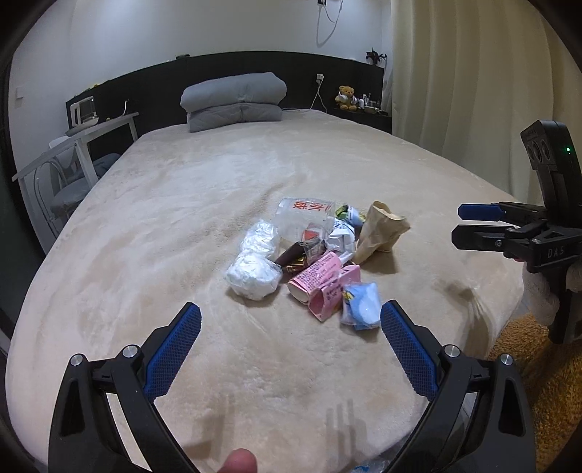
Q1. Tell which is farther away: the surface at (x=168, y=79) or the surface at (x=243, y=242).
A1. The surface at (x=168, y=79)

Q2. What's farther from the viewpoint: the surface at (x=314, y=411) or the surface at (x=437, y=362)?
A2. The surface at (x=314, y=411)

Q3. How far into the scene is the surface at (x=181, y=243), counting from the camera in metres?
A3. 0.308 m

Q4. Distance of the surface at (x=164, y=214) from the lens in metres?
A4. 0.380 m

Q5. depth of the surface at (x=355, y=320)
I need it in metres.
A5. 0.207 m

